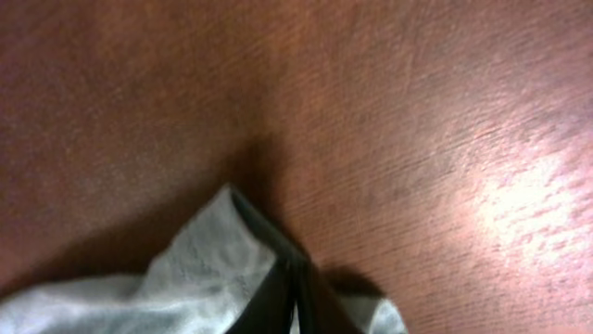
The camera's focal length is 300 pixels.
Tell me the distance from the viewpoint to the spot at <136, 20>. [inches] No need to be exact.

Its depth is about 3 in.

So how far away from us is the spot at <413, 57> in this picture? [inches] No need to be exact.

Roughly 3 in.

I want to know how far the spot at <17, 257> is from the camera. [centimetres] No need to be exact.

Around 10 cm.

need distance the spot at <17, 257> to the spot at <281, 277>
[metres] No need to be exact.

It comes to 0.10 m.

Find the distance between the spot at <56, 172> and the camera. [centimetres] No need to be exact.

Depth: 9 cm.

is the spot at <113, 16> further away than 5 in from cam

no

